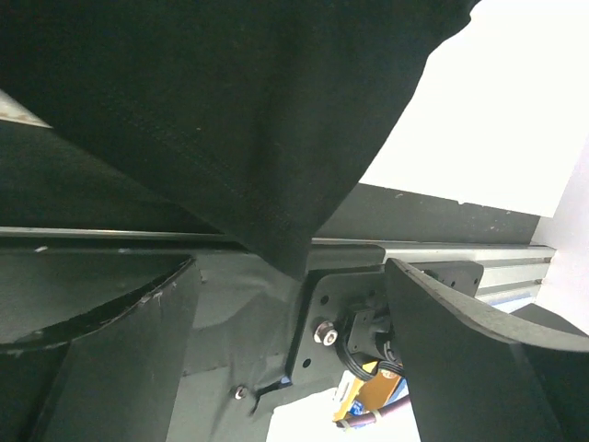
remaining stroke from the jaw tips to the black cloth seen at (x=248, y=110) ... 0.04 m
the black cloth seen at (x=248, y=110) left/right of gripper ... Left
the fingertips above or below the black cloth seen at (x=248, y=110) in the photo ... Below
